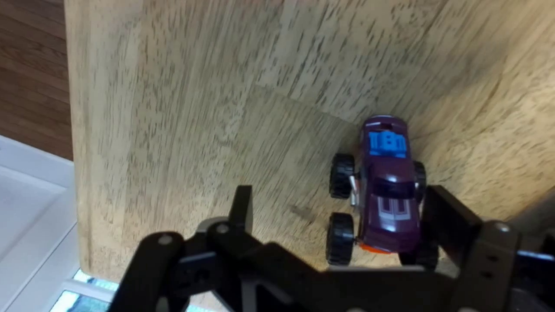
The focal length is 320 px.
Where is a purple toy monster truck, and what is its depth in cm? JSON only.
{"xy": [384, 189], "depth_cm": 14.8}
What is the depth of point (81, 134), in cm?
21.3
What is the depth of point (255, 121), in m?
0.19
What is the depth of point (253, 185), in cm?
22.5
